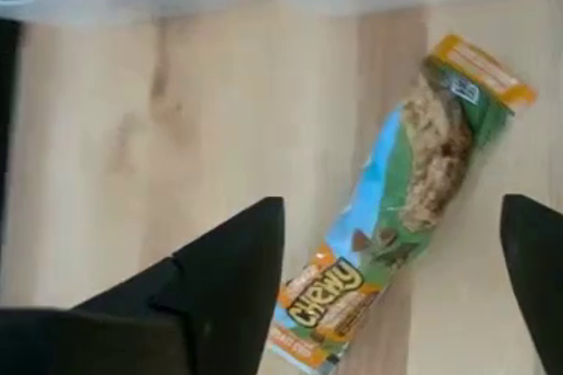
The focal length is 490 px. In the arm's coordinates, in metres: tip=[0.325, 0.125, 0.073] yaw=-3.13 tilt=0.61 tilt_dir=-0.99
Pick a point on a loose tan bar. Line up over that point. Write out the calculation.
Loose tan bar: at (397, 204)
Going straight down, the gripper lands at: (456, 216)
Error right in the picture ≈ -0.017 m
Error up in the picture ≈ 0.004 m
Picture right, in the arm's axes = (cos(yaw), sin(yaw)) = (cos(-3.13), sin(-3.13)) = (-1.000, -0.012)
Picture up, in the arm's axes = (-sin(yaw), cos(yaw)) = (0.012, -1.000)
Move = error right * picture right + error up * picture up = -0.017 * (-1.000, -0.012) + 0.004 * (0.012, -1.000) = (0.017, -0.004) m
New position = tip + move = (0.325, 0.125) + (0.017, -0.004) = (0.342, 0.121) m
Length of the move = sqrt(0.017^2 + (-0.004)^2) = 0.017 m
Lined up before the move (within 0.02 m)? 0.017 < 0.02, so yes
